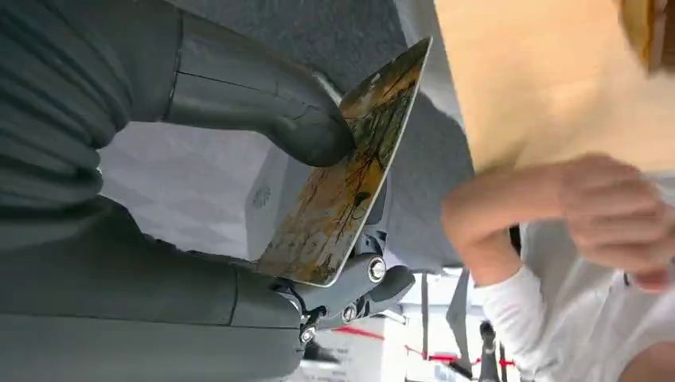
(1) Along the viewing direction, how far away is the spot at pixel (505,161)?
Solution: 1.6 feet
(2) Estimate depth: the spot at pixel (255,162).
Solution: 6.9 feet
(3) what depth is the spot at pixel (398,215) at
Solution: 8.4 feet
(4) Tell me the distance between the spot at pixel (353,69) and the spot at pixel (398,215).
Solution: 4.7 feet
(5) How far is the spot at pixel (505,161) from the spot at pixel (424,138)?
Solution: 4.1 feet
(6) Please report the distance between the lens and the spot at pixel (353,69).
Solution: 4.5 feet
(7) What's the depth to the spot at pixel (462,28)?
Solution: 1.0 feet
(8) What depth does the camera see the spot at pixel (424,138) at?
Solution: 5.6 feet
